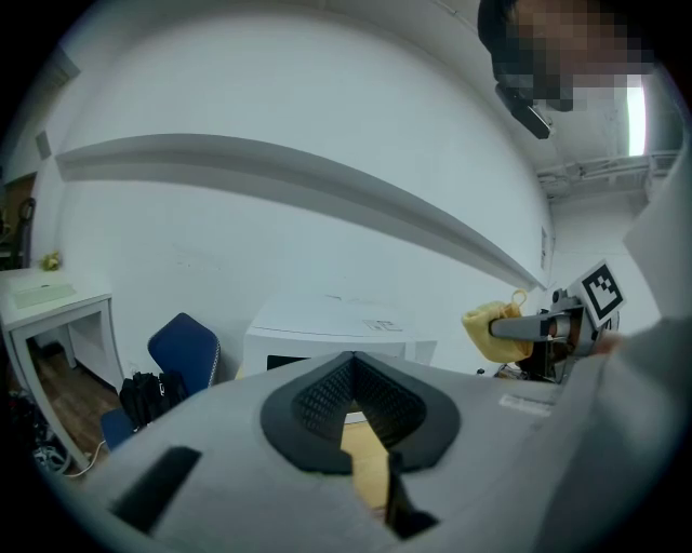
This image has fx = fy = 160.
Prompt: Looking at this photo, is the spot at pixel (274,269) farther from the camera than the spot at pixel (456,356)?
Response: No.

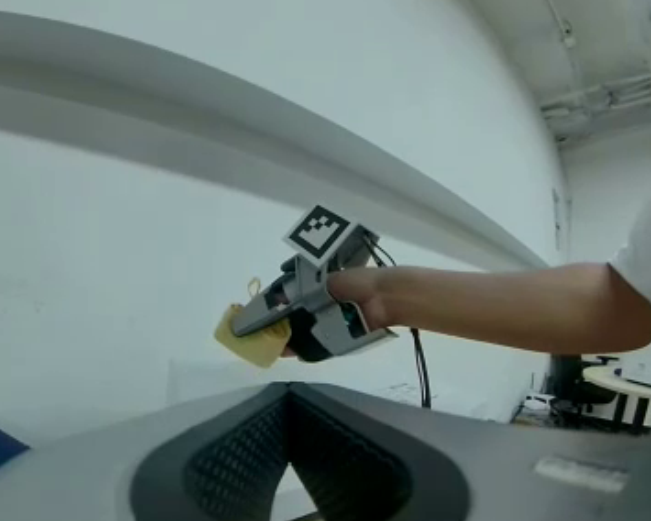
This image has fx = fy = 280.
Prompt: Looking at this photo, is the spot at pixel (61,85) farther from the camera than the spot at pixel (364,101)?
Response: No.

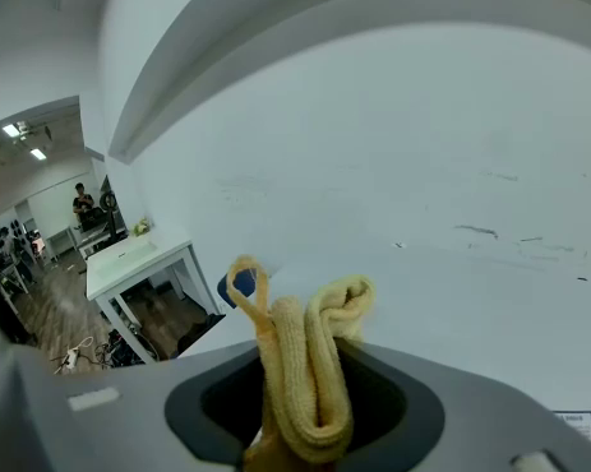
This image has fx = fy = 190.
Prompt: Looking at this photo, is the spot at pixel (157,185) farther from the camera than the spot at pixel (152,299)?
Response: No.

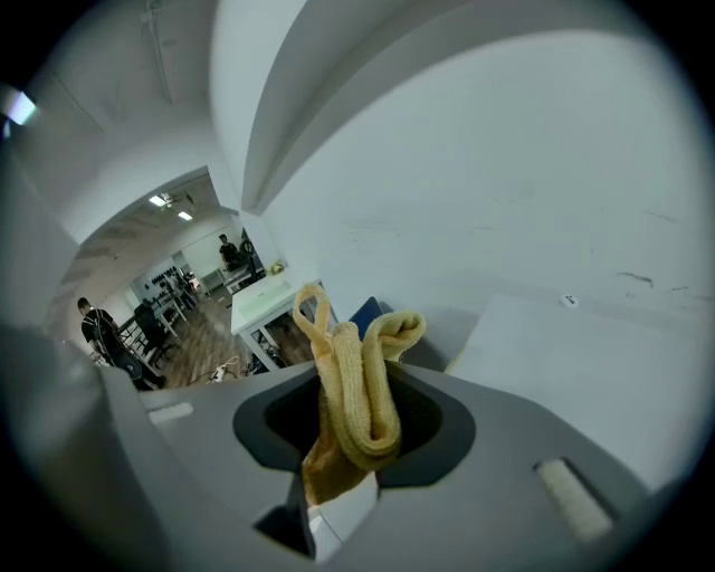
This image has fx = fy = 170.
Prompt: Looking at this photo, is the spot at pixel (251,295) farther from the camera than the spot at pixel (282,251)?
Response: No.

